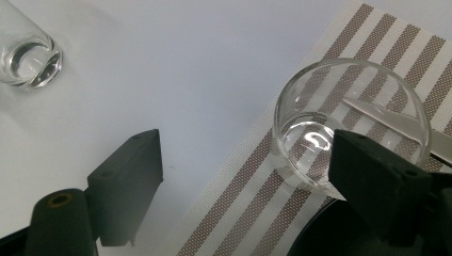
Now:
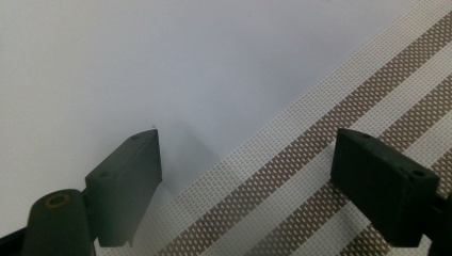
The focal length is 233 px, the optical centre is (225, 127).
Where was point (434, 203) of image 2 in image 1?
on the gripper
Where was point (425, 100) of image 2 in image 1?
[234, 229]
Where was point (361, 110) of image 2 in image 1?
[198, 244]
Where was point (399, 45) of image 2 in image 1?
[217, 192]
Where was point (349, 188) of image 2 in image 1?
on the gripper
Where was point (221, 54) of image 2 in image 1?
hidden
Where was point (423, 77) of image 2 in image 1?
[232, 213]
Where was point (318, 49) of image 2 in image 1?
[170, 205]
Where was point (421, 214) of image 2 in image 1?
on the gripper
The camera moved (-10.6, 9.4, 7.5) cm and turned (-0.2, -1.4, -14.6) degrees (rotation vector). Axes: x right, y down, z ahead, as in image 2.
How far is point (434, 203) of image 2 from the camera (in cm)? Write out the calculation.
Same point in image 1: it moves with the camera, so can't triangulate
Depth by eye ≈ 6.0 cm
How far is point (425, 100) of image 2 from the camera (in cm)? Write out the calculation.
Same point in image 1: (234, 229)
Lens distortion: small
With the camera's turn undone = (234, 229) rotated by (0.2, 1.4, 14.6) degrees = (214, 228)
Shift in x = 214 - 425 = -211 px
Pixels from centre = 214 - 225 = -11 px
Depth = (focal length * move right - pixels from centre * move ahead) / shift = (233 * (-10.6) - (-11) * 7.5) / (-211) = (-2469.8 - (-82.5)) / (-211) = -2387.3 / (-211) = 11.3 cm
